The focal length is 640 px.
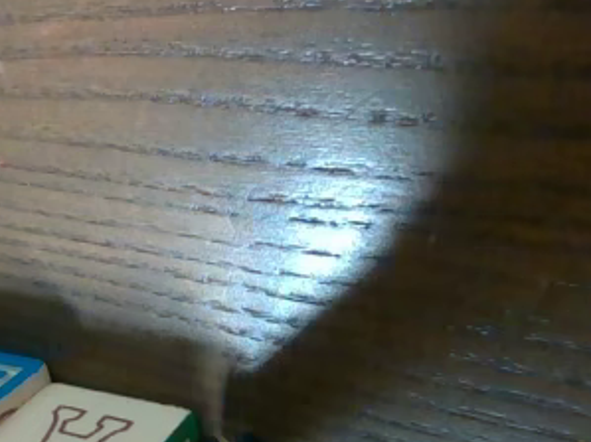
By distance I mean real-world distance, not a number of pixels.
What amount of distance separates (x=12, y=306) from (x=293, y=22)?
7.2 cm

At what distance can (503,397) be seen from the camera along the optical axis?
0.079 meters

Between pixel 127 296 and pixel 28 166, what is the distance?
0.025 m

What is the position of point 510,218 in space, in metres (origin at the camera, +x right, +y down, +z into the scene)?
(0.022, 0.000, 0.071)

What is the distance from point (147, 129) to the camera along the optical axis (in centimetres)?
8.5

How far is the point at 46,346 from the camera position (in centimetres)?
10.9

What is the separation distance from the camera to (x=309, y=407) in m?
0.091

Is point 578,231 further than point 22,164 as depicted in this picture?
No

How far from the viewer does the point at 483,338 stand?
77 mm

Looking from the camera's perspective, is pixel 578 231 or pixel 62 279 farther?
pixel 62 279

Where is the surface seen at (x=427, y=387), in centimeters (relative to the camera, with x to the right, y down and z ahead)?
(1.6, 2.1, 8.2)

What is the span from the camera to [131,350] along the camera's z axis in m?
0.101

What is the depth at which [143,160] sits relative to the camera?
0.284ft

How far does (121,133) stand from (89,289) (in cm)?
2.8

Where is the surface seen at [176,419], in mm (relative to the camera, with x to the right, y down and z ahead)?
(-18, 31, 96)

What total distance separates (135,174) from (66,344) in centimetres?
3.8

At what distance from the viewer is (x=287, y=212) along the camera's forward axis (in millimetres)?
81

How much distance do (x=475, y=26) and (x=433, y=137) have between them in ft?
0.038

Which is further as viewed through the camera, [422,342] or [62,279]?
[62,279]

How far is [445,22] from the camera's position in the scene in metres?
0.067
